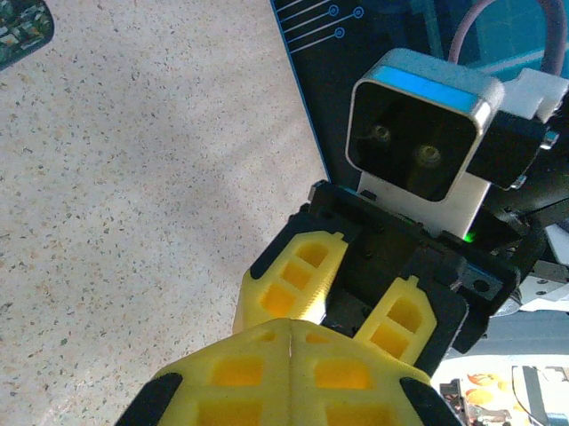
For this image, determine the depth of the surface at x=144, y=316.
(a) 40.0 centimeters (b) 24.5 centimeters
b
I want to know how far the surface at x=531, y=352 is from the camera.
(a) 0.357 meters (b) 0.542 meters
a
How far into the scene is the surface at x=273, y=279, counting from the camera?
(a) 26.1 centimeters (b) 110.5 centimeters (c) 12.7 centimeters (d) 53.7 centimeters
c
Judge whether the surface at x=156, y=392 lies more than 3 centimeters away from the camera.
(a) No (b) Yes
b
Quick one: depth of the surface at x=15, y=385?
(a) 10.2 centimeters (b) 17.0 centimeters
b
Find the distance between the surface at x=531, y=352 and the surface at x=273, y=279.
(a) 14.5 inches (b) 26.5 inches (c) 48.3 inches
a
